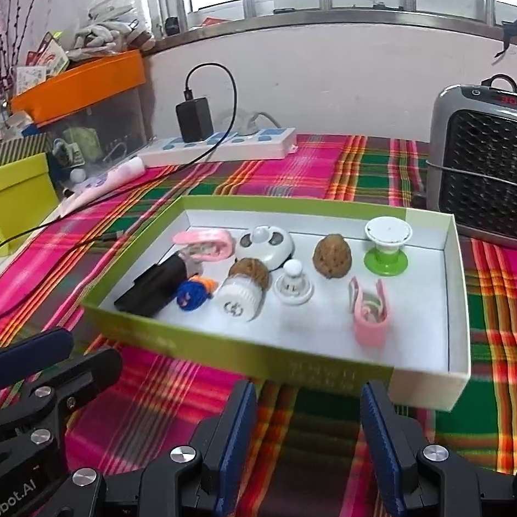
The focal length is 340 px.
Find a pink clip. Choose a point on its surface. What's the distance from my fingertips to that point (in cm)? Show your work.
Where the fingertips would meet: at (308, 397), depth ≈ 12.9 cm
Pink clip: at (204, 244), depth ≈ 25.8 cm
Forward = object depth − fingertip depth = 25.8 − 12.9 = 12.9 cm
Right of the fingertips ≈ -8.1 cm
Down from the fingertips ≈ -8.4 cm
Total distance = √(forward² + right² + down²) = √(12.9² + (-8.1)² + (-8.4)²) = 17.4 cm
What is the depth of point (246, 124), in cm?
43.9
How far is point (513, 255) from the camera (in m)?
0.248
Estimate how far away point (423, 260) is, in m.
0.248
